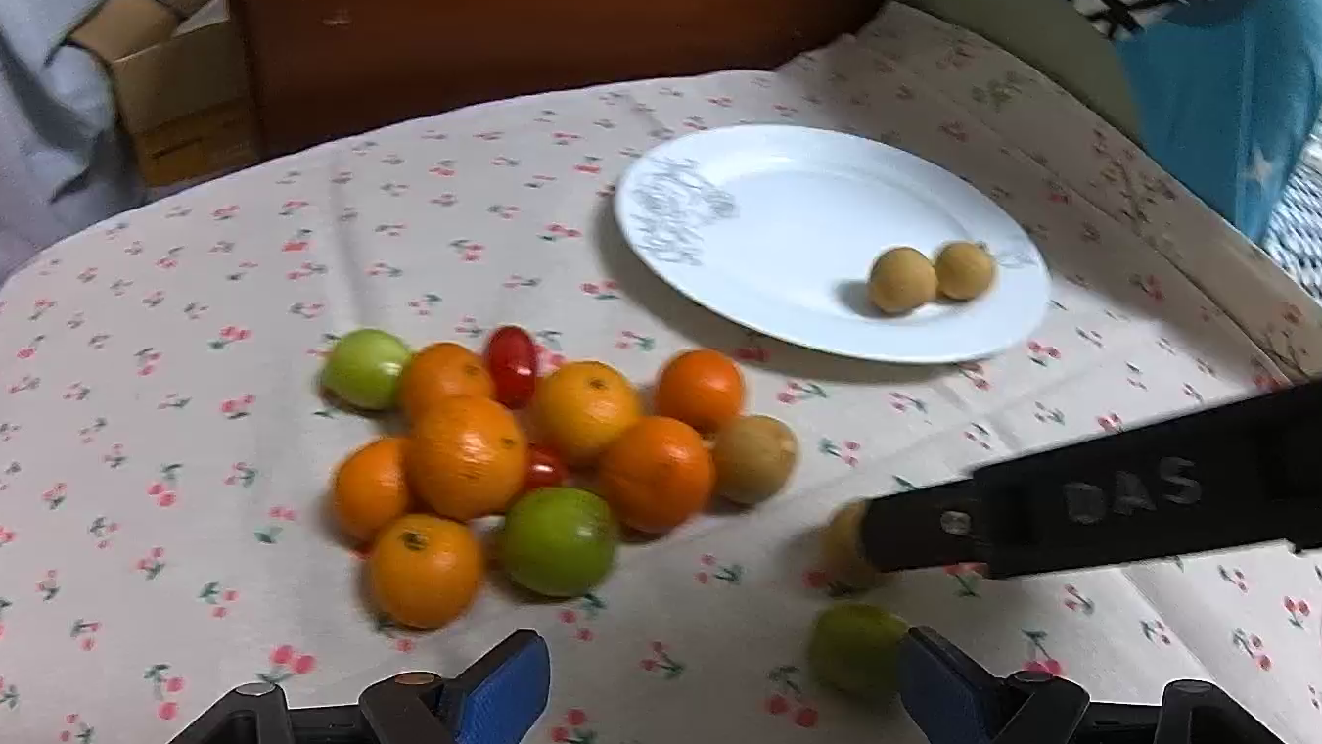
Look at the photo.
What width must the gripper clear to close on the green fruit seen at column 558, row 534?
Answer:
32 mm
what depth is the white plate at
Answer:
333 mm
